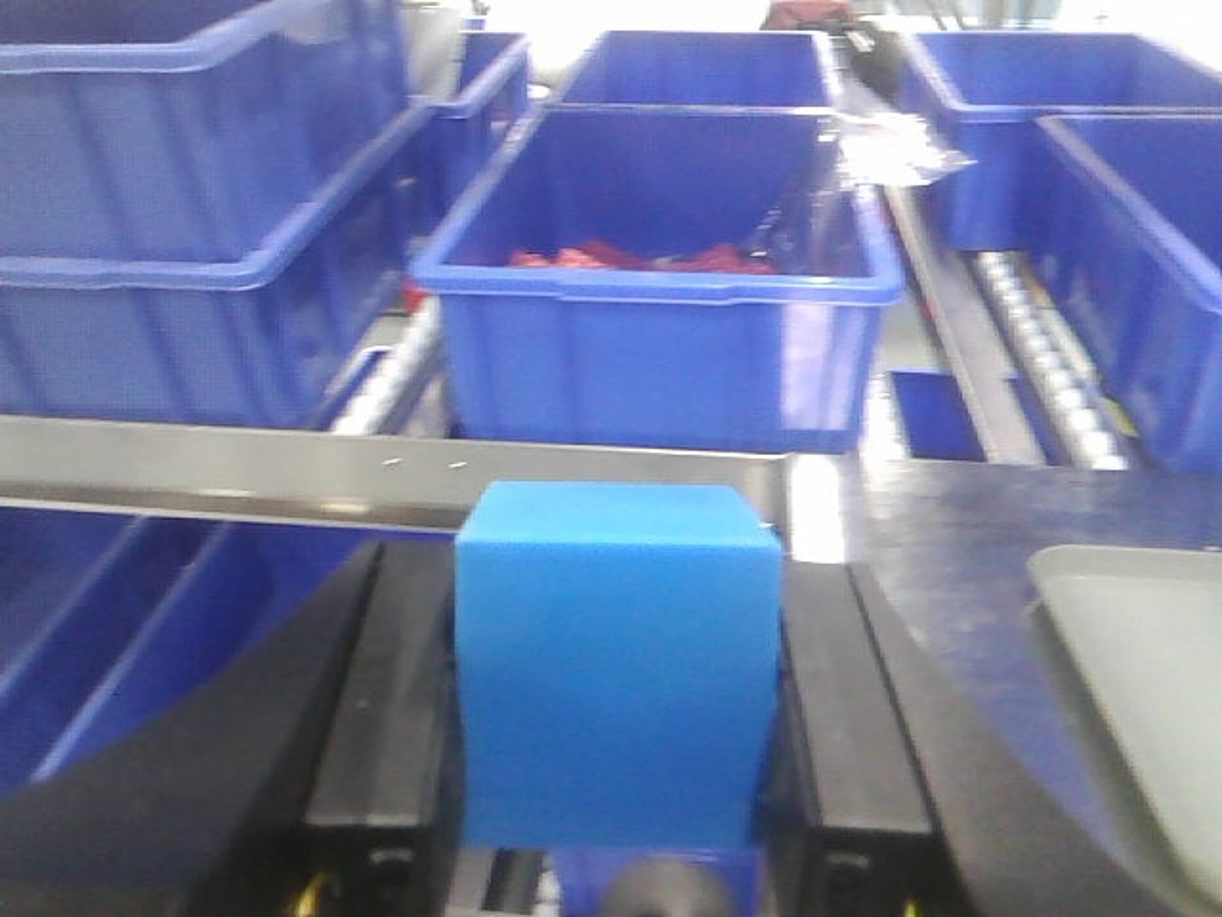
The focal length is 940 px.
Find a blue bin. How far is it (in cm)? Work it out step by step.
Location: (659, 287)
Edges: (415, 267), (901, 287)
Size in pixels = √((901 − 415)² + (287 − 267)²) = 486 px
True size ≈ 33.5 cm
Depth = focal length × true size / size in pixels = 940 × 33.5 / 486 = 64.8 cm
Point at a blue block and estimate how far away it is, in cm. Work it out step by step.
Location: (615, 660)
Edges: (456, 663), (777, 670)
Size in pixels = √((777 − 456)² + (670 − 663)²) = 321 px
True size ≈ 3.4 cm
Depth = focal length × true size / size in pixels = 940 × 3.4 / 321 = 10.0 cm
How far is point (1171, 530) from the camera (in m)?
0.59
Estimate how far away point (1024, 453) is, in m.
0.71
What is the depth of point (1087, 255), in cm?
87.9
